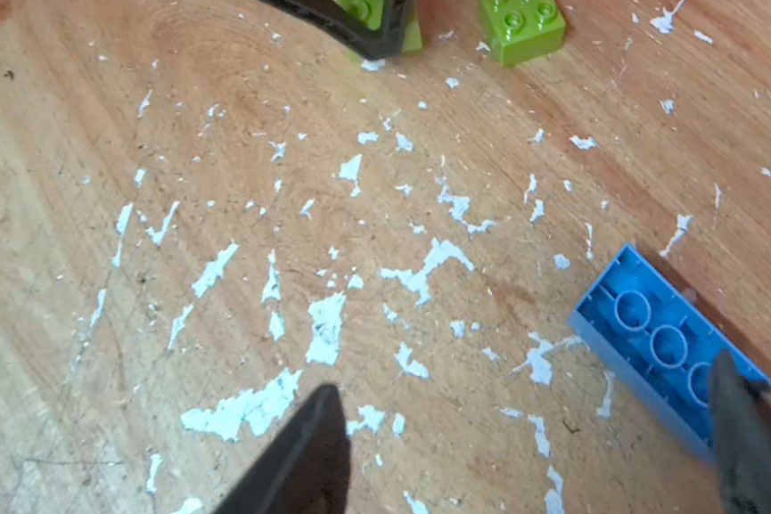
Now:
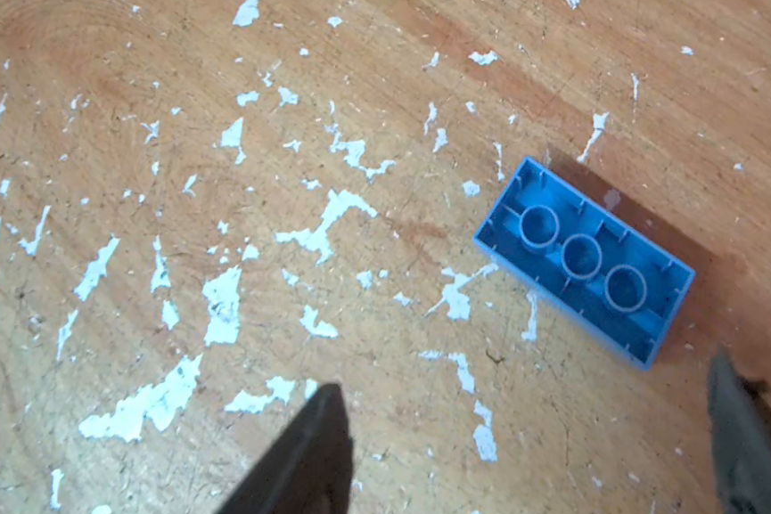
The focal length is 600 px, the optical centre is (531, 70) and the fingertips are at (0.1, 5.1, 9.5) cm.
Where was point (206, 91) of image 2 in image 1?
[331, 123]
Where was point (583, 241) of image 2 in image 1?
[668, 332]
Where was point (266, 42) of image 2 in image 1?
[389, 89]
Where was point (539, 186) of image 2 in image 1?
[629, 272]
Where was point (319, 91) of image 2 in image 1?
[432, 143]
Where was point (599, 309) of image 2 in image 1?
[677, 399]
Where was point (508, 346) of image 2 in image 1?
[583, 419]
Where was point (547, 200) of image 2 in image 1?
[636, 287]
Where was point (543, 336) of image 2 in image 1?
[616, 414]
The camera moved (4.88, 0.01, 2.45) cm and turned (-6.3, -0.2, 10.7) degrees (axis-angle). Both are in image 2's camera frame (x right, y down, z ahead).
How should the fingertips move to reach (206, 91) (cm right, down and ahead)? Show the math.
Same point in image 1: (331, 123)
Lens distortion: small
Corrected for the turn = (331, 123) rotated by (6.3, 0.2, -10.7) degrees = (342, 93)
Parallax in x = 342 − 206 = 136 px
Pixels from centre = 342 − 531 = -189 px
Depth = (focal length × move right − pixels from centre × move ahead) ÷ parallax = (600 × 4.88 − (-189) × 2.45) ÷ 136 = (2928 − (-463.05)) ÷ 136 = 3391.05 ÷ 136 = 24.9 cm
Right of the camera = (x − centre x) × depth ÷ focal length = (206 − 531) × 24.9 ÷ 600 = -13.5 cm
Down from the camera = (y − centre y) × depth ÷ focal length = (91 − 70) × 24.9 ÷ 600 = 0.9 cm
Offset = (right, down, depth) − fingertips = (-13.5, 0.9, 24.9) − (0.1, 5.1, 9.5) = (-13.6, -4.2, 15.4) cm
Between the fingers? no
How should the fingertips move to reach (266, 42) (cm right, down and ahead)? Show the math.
Same point in image 1: (389, 89)
Lens distortion: small
Corrected for the turn = (389, 89) rotated by (6.3, 0.2, -10.7) degrees = (391, 49)
Parallax in x = 391 − 266 = 125 px
Pixels from centre = 391 − 531 = -140 px
Depth = (focal length × move right − pixels from centre × move ahead) ÷ parallax = (600 × 4.88 − (-140) × 2.45) ÷ 125 = (2928 − (-343)) ÷ 125 = 3271 ÷ 125 = 26.2 cm
Right of the camera = (x − centre x) × depth ÷ focal length = (266 − 531) × 26.2 ÷ 600 = -11.6 cm
Down from the camera = (y − centre y) × depth ÷ focal length = (42 − 70) × 26.2 ÷ 600 = -1.2 cm
Offset = (right, down, depth) − fingertips = (-11.6, -1.2, 26.2) − (0.1, 5.1, 9.5) = (-11.7, -6.3, 16.7) cm
Between the fingers? no
